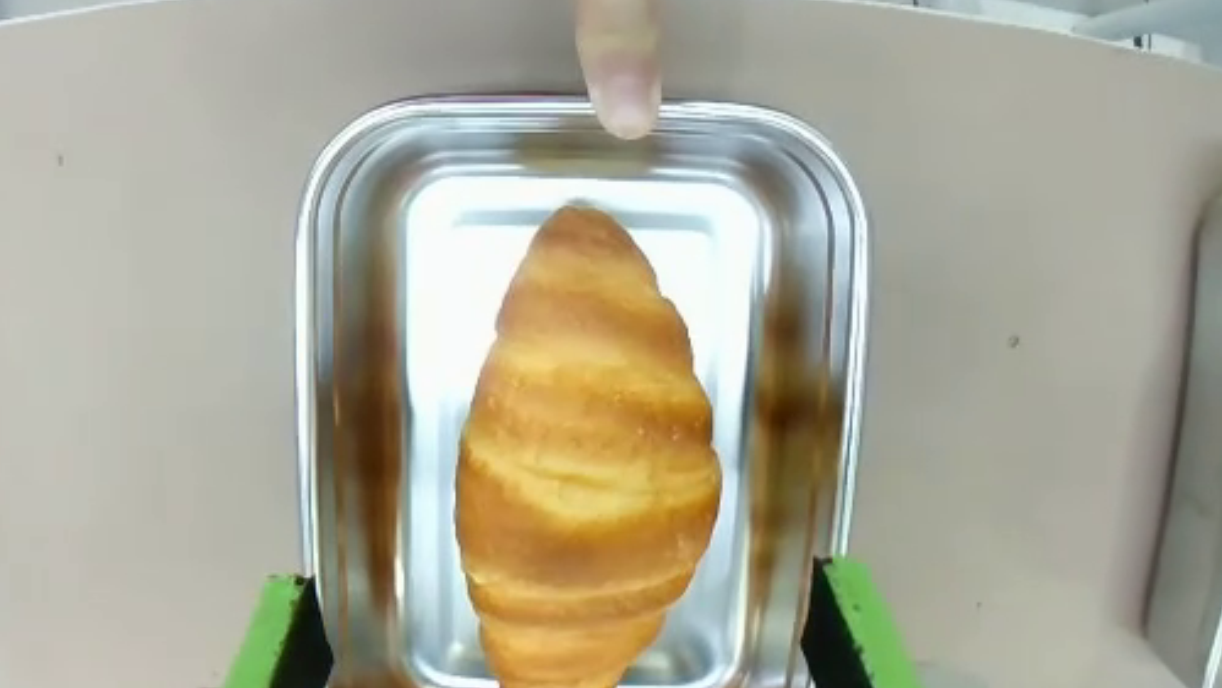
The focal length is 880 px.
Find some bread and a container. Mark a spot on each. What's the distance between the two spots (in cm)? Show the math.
Bread: at (584, 463), depth ~ 20.6 cm
Container: at (344, 353), depth ~ 21.8 cm
Offset across the image ~ 6.4 cm
Depth offset = 21.8 - 20.6 = 1.2 cm
Distance = sqrt(offset across the image**2 + depth offset**2) = sqrt(6.4**2 + 1.2**2) = 6.5 cm
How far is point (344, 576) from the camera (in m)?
0.221
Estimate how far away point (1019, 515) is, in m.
0.250
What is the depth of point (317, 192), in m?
0.192
